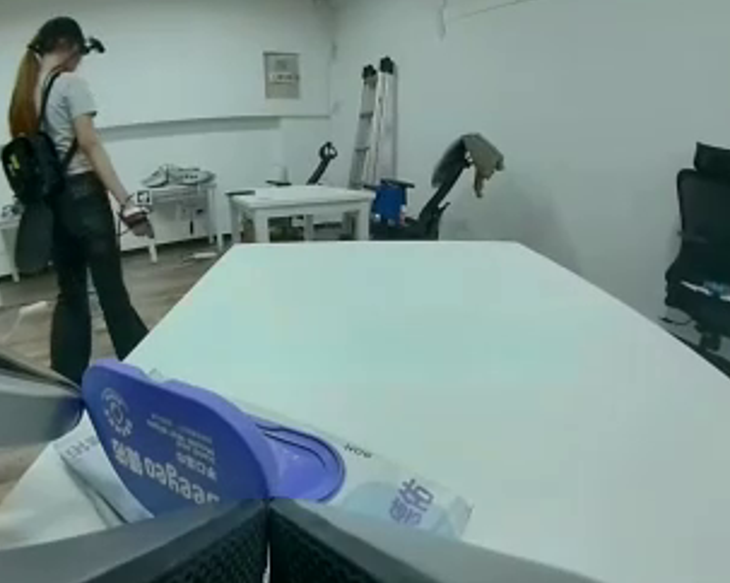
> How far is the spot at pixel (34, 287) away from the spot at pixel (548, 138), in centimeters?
Around 452.9 centimeters, point to point.
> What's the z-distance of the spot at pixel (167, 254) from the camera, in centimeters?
356.6 centimeters or so.
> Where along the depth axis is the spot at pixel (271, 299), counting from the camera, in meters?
It's about 0.454 meters away.
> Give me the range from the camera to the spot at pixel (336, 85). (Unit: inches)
168.1 inches.
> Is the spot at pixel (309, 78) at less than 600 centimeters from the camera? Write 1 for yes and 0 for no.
1
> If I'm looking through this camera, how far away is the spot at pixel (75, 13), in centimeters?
Somewhere near 240.8 centimeters.
